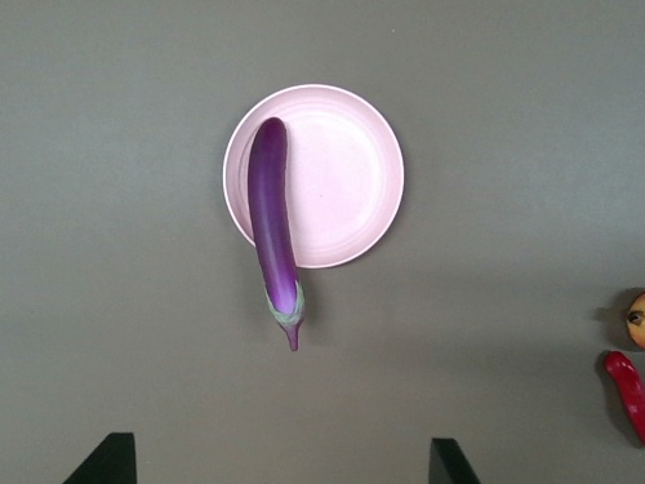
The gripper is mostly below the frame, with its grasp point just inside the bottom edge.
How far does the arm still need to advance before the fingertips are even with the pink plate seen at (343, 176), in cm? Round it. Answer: Approximately 42 centimeters.
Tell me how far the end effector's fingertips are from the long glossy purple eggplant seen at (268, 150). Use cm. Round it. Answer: About 41 centimeters.
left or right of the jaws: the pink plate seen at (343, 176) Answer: From what I can see, right.
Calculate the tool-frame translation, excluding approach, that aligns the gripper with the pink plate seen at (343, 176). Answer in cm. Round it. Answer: Move the gripper 4 centimeters to the right and 14 centimeters up.
